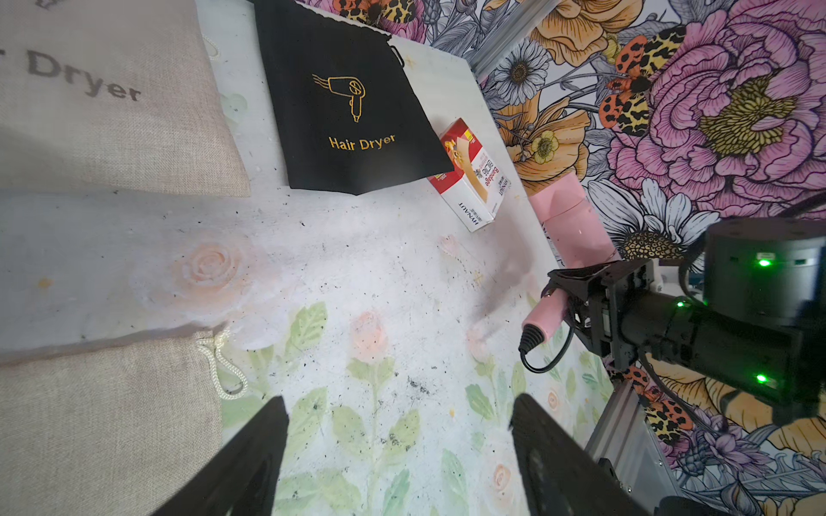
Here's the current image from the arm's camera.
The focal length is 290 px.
[request] If a tape measure were stretched from the black pouch at column 359, row 140 to the beige pouch at column 110, row 102, which way would it unroll in the image, left or right?
[reply] Left.
[request] Would it be correct to say the black pouch at column 359, row 140 sits farther from the lens than the beige pouch at column 110, row 102?
[reply] Yes.
[request] Putting the beige pouch at column 110, row 102 and the black pouch at column 359, row 140 in a lunchbox without changing their sideways order in the image, on which side does the black pouch at column 359, row 140 end up: right or left?
[reply] Right.
